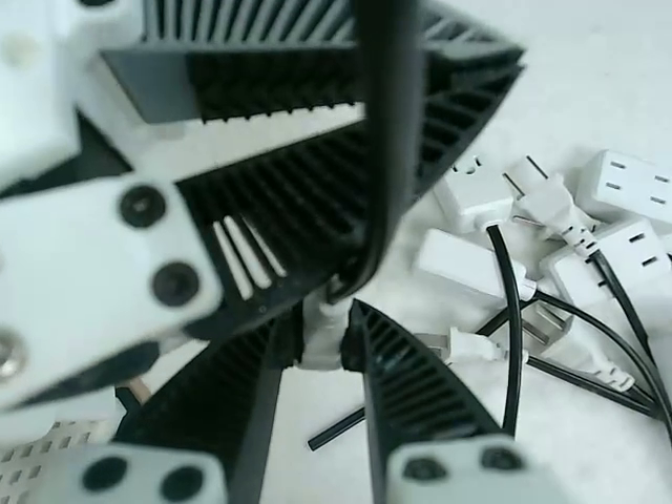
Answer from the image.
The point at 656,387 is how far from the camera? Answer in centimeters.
21.5 cm
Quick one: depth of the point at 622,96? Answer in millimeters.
279 mm
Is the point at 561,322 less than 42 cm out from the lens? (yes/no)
yes
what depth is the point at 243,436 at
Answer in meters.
0.083 m
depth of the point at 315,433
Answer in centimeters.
22.4 cm
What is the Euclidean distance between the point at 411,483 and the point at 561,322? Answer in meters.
0.188 m
